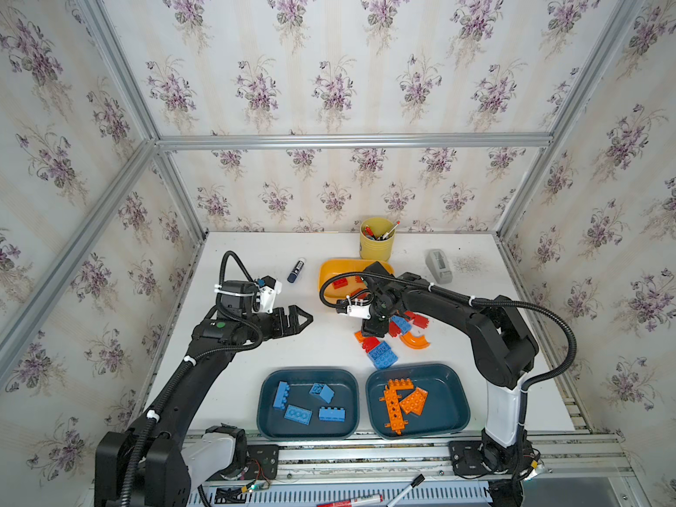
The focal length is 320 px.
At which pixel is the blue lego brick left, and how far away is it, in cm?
(292, 412), 80.6 cm
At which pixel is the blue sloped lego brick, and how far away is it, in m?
(324, 392), 0.823 m
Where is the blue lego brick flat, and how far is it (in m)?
(279, 400), 0.802 m
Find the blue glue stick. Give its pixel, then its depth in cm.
(296, 269), 109.9 cm
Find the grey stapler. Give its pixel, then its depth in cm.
(436, 259), 111.7 cm
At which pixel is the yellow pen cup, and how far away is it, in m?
(377, 234), 1.101 m
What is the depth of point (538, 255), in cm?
109.9
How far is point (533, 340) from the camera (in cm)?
53.8
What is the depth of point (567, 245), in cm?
95.4
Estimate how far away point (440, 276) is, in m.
1.075
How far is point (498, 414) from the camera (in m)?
0.609
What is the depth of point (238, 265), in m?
0.741
